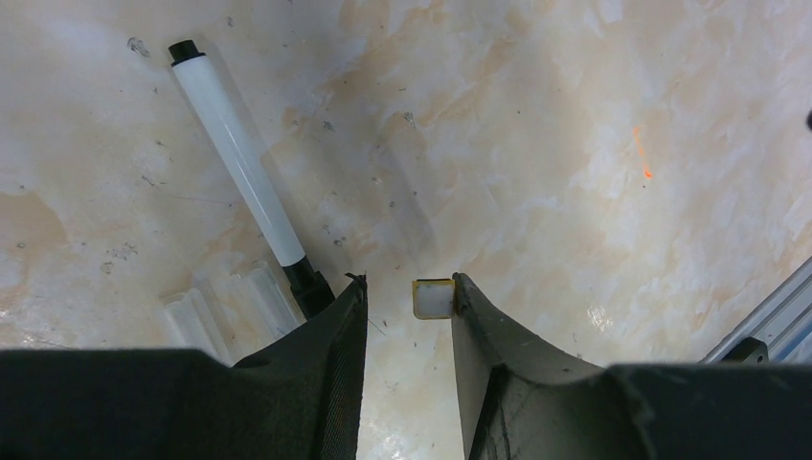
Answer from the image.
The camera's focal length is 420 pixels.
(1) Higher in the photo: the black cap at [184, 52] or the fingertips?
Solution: The black cap at [184, 52].
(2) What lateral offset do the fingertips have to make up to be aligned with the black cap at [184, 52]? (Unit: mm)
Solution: 63 mm to the left.
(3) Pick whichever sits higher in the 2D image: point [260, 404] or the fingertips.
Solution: The fingertips.
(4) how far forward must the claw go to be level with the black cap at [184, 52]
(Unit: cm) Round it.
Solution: 3 cm.
